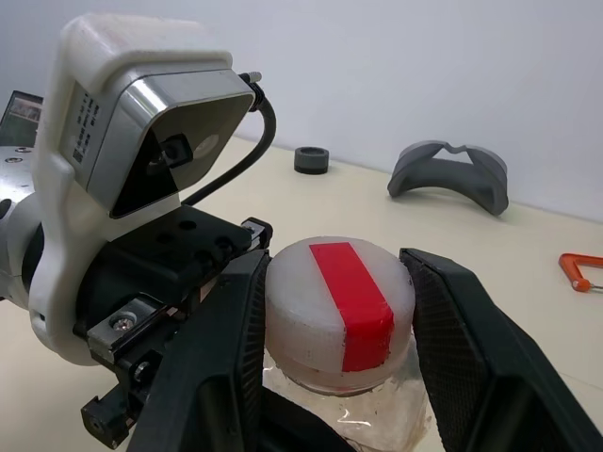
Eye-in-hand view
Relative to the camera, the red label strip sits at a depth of 8 cm.
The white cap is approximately 3 cm in width.
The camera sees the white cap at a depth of 9 cm.
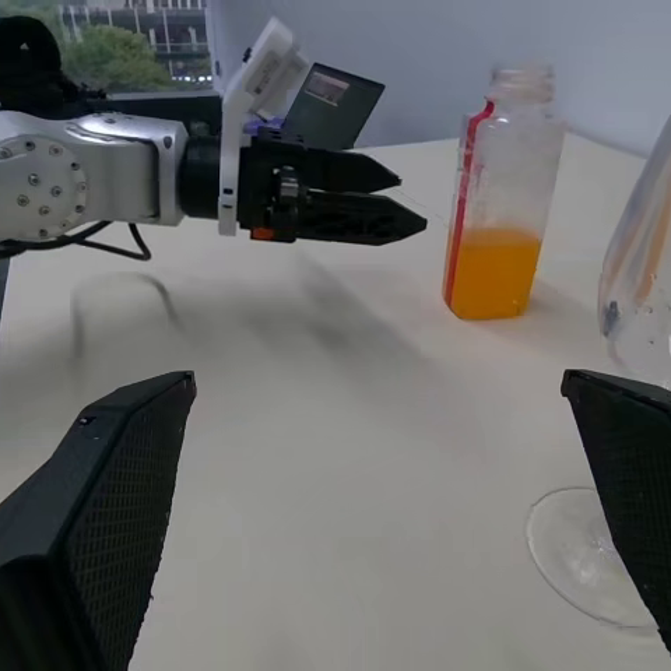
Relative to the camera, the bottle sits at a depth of 32 cm.
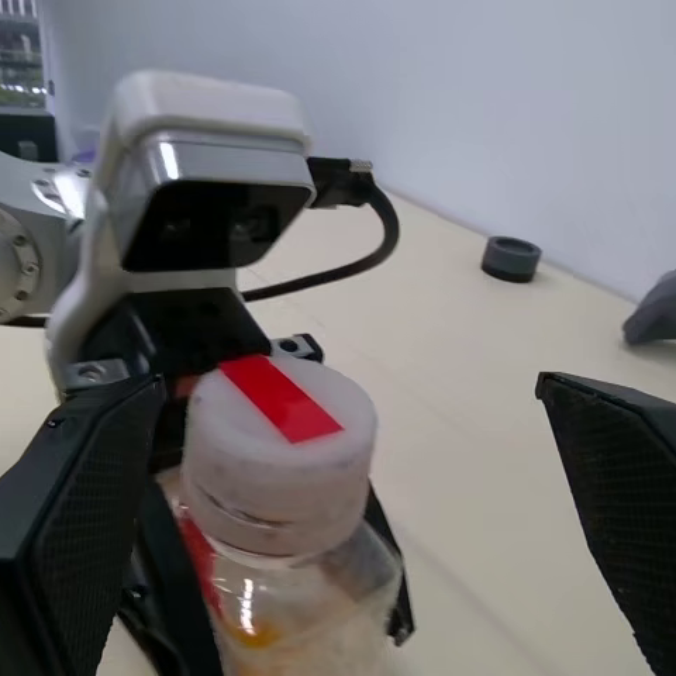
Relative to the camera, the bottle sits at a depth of 11 cm.
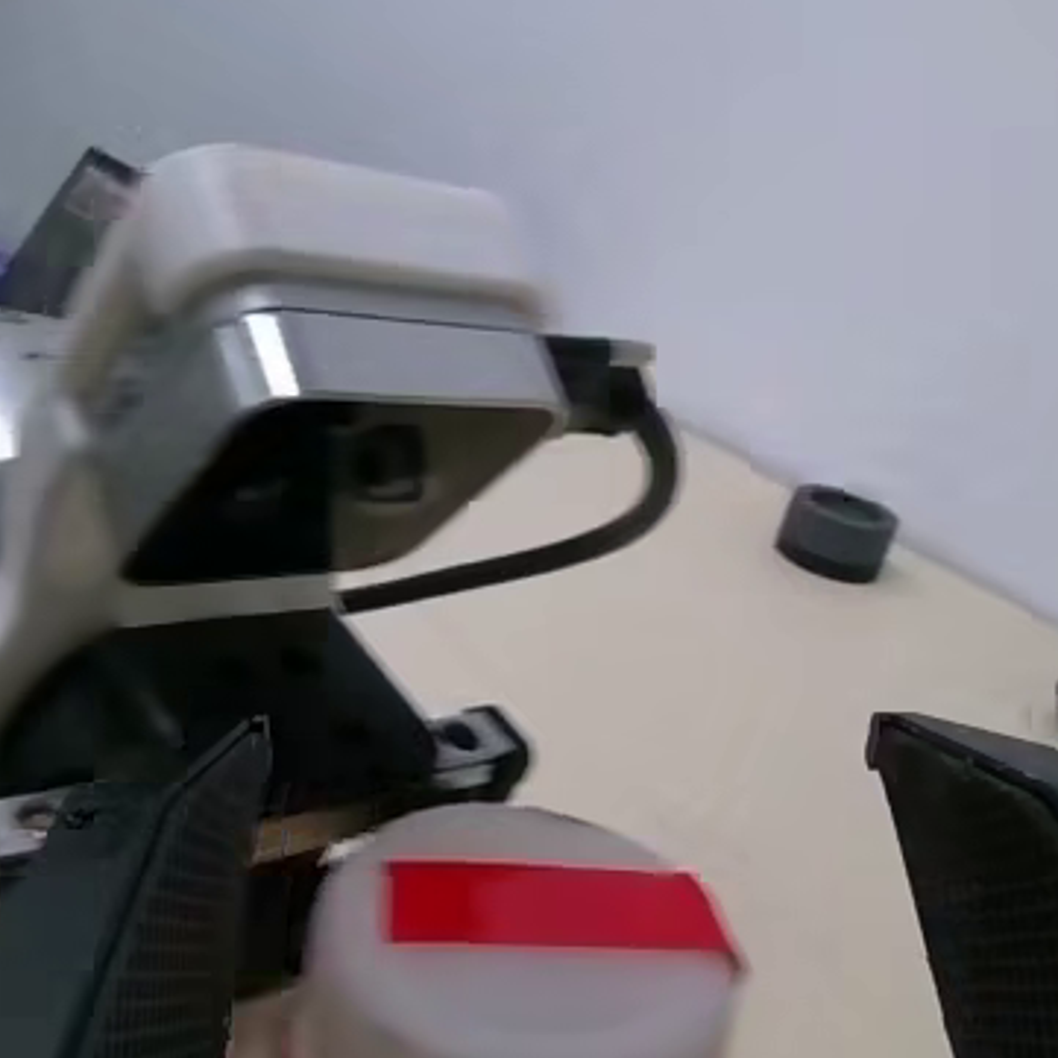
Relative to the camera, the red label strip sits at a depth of 10 cm.
